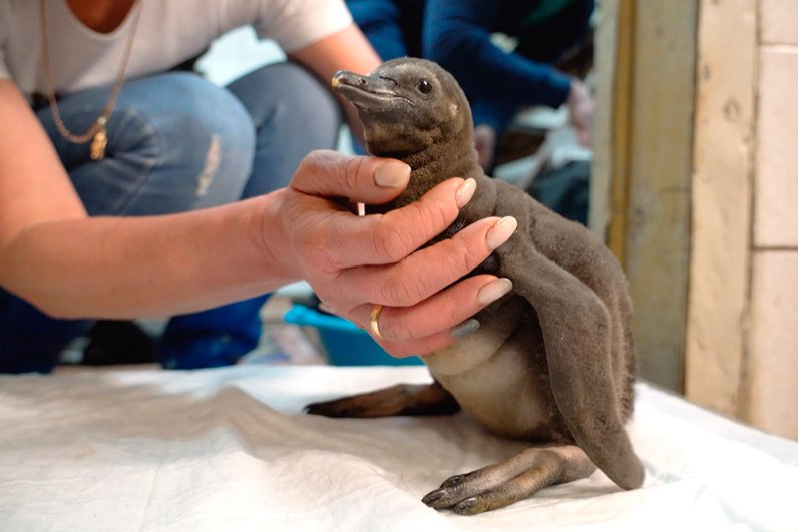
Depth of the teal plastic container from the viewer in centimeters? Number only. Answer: 88.6
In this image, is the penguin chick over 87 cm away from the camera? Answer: Nope.
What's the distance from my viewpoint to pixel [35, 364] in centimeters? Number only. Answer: 85.4
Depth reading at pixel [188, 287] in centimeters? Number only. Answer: 64.0
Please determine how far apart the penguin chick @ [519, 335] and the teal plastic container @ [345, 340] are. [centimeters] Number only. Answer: 34.1
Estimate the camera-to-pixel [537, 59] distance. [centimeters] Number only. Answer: 83.8
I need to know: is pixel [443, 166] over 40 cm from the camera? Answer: Yep.
